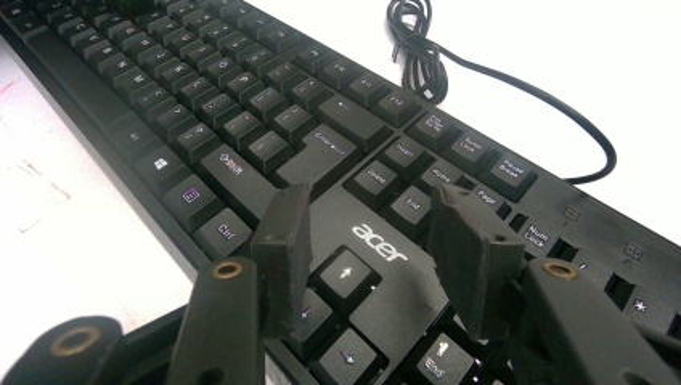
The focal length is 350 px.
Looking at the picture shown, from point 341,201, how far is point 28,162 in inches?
6.43

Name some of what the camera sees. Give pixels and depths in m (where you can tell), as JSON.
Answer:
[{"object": "keyboard", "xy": [241, 103], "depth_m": 0.172}, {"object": "coiled cable", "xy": [421, 55]}]

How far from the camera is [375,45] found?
235 millimetres

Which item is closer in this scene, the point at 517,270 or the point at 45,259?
the point at 517,270

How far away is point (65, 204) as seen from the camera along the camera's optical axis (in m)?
0.161

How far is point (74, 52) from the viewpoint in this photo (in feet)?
0.682

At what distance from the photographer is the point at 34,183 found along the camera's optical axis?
168mm

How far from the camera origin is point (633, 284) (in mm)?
117

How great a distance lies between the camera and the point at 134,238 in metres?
0.150

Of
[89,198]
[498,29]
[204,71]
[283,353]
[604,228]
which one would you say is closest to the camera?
[283,353]

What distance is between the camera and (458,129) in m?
0.158

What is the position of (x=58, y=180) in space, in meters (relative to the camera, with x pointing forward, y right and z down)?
(0.169, -0.137, -0.006)

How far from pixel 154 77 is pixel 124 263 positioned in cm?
10.3

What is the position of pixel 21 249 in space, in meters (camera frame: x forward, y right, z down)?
(0.147, -0.135, 0.025)

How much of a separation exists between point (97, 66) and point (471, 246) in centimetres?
21.7

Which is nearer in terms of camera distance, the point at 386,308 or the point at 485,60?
the point at 386,308

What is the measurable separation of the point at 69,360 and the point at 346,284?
0.079 meters

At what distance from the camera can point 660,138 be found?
7.24 inches
